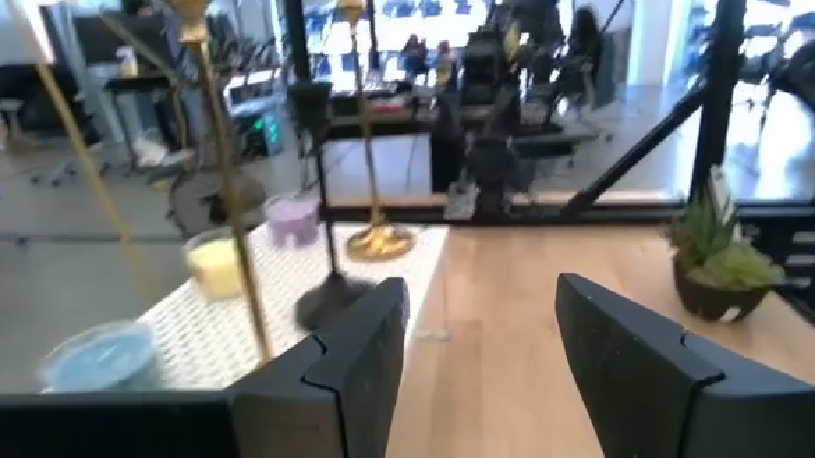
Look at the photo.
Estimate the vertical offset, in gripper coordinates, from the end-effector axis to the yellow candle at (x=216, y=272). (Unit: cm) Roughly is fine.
down 11
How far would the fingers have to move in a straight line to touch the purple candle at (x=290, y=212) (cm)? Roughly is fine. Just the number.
38
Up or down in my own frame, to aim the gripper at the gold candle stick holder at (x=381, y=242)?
down
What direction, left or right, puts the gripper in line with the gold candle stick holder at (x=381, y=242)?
left
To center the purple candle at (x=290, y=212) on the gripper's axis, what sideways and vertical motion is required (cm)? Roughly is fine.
left 16 / down 10
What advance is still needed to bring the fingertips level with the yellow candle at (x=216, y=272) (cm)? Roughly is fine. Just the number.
22
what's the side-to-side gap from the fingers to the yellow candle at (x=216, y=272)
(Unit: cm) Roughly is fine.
left 19
